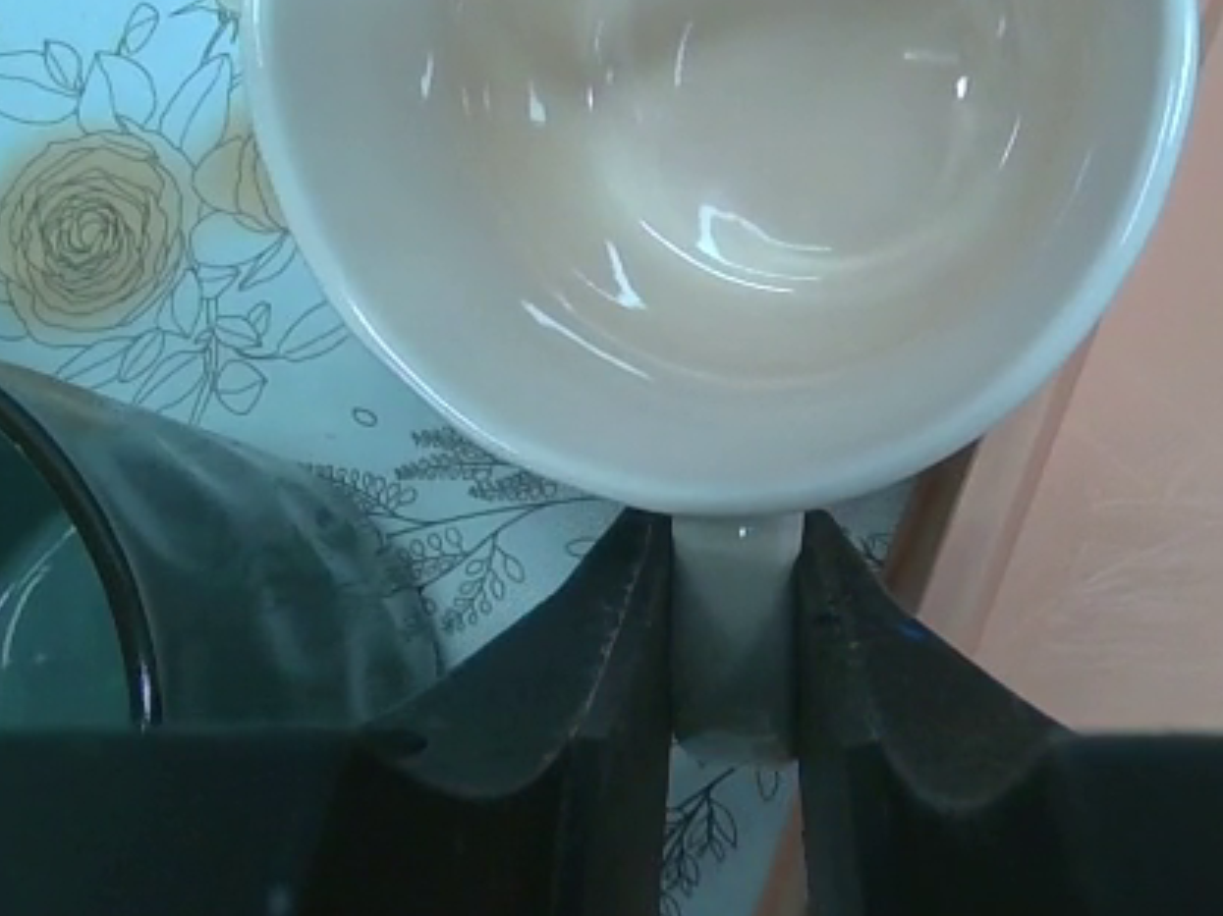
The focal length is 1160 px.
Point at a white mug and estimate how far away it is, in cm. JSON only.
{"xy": [1100, 30], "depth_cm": 12.0}
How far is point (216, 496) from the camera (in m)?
0.133
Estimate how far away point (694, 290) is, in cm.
14.2
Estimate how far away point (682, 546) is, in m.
0.125
